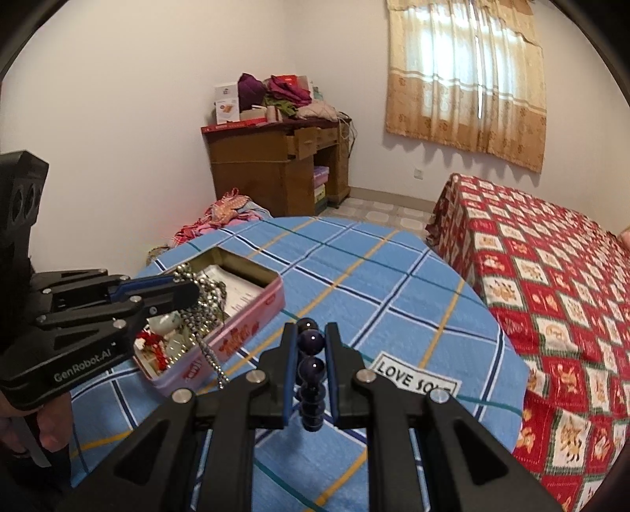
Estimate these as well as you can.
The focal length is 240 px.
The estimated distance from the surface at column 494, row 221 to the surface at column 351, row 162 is 183.2 centimetres.
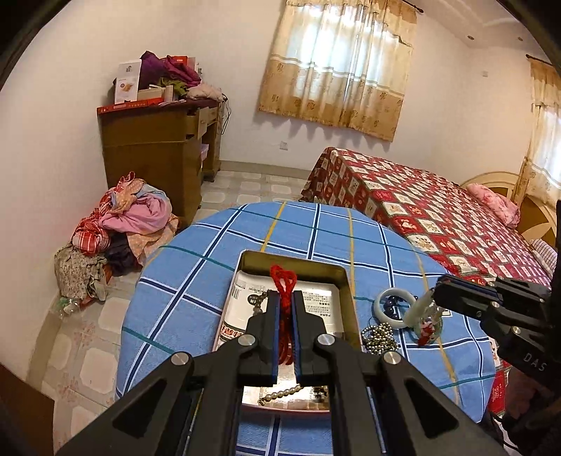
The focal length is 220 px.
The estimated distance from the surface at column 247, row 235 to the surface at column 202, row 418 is 34.5 centimetres.
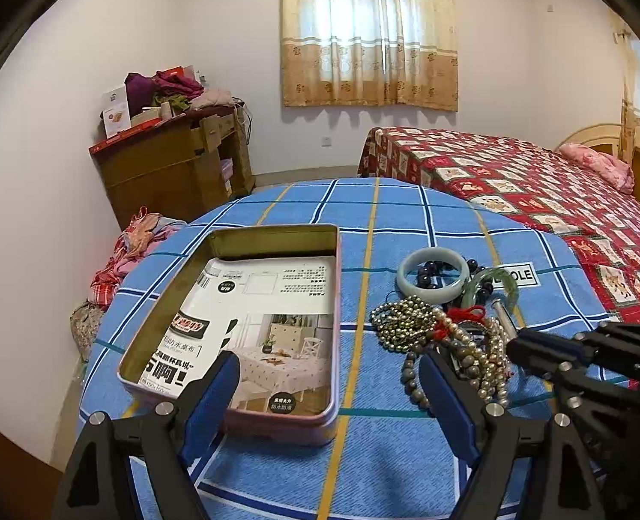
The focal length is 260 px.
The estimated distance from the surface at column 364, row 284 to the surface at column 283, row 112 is 212.5 centimetres.
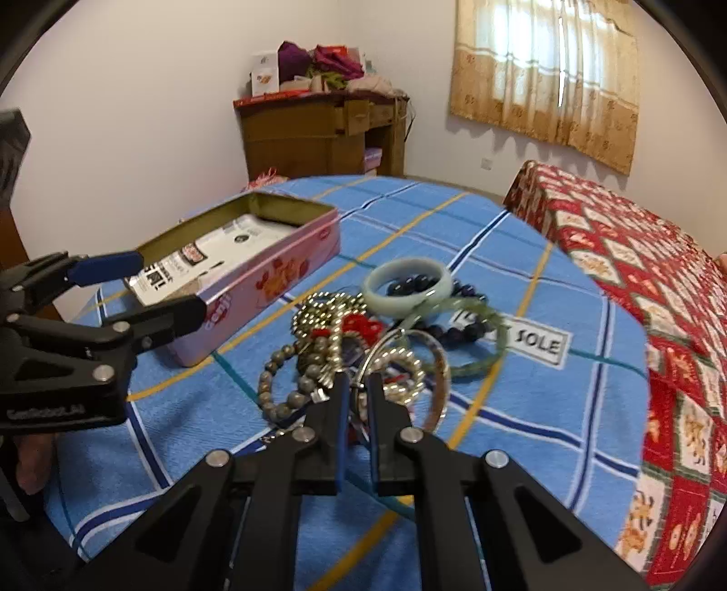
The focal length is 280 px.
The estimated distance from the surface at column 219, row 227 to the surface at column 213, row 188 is 117.6 centimetres.
